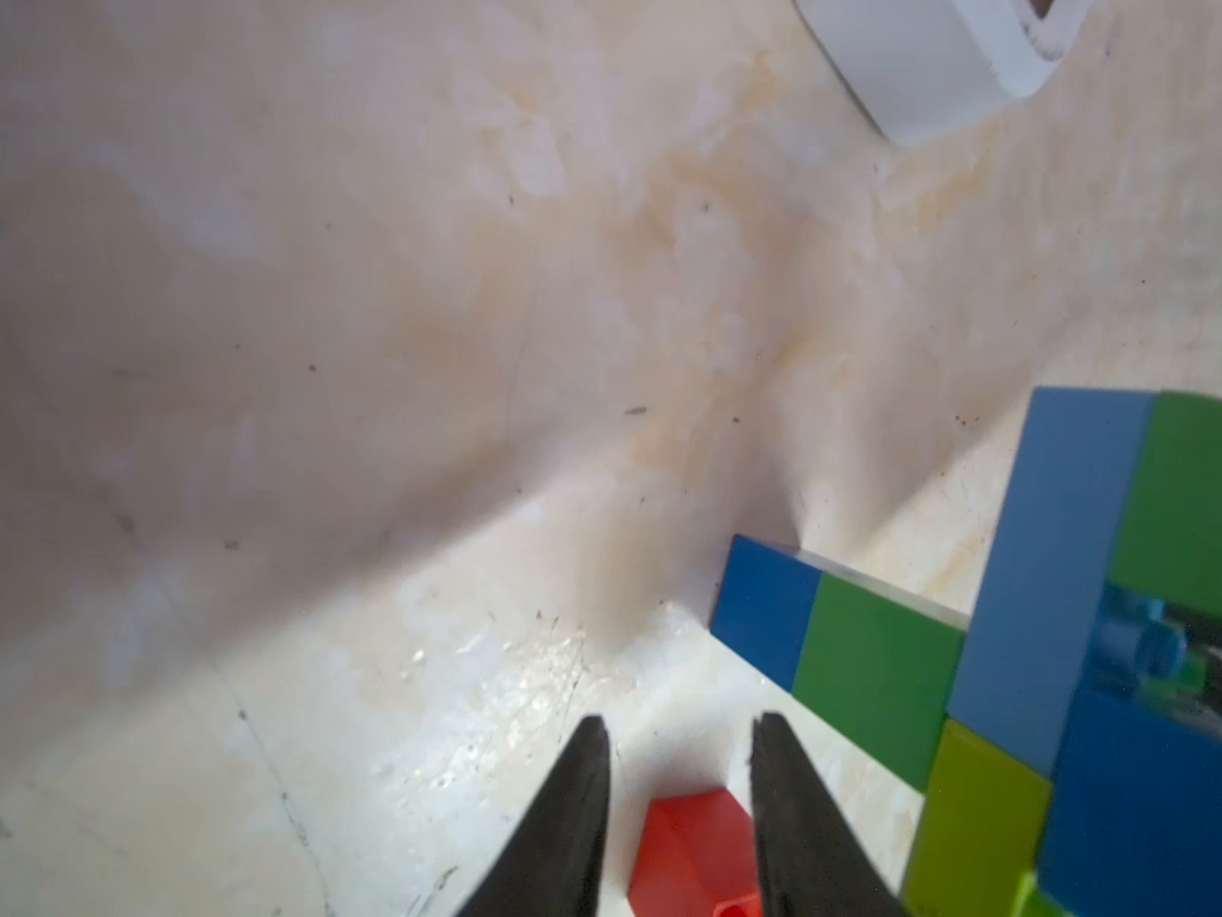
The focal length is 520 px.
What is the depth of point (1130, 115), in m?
0.259
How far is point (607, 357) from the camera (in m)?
0.139
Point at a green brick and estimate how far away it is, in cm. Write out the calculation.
Pixel: (877, 666)
Edges: (800, 657), (946, 699)
Span in pixels = √((946 - 800)² + (699 - 657)²) = 152 px
Physical span ≈ 3.6 cm
Distance from the camera = focal length · physical span / span in pixels = 520 · 3.6 / 152 = 12.3 cm
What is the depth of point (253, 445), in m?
0.104
